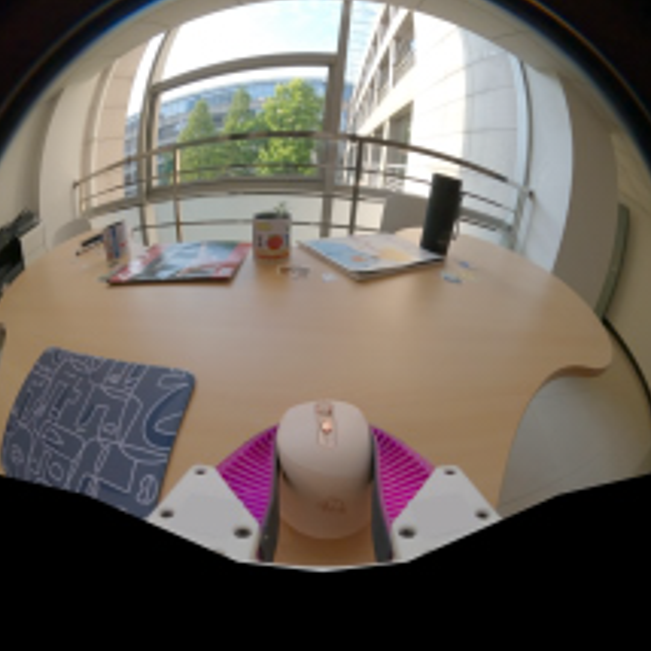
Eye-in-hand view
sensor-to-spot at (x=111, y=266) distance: 459 mm
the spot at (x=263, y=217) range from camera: 452 mm
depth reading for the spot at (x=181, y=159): 1471 mm
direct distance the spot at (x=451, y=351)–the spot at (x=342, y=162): 1688 mm
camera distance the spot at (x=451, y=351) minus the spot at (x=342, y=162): -1250 mm
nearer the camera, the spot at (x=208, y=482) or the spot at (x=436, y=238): The spot at (x=208, y=482)
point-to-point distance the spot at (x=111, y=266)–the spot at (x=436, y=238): 811 mm
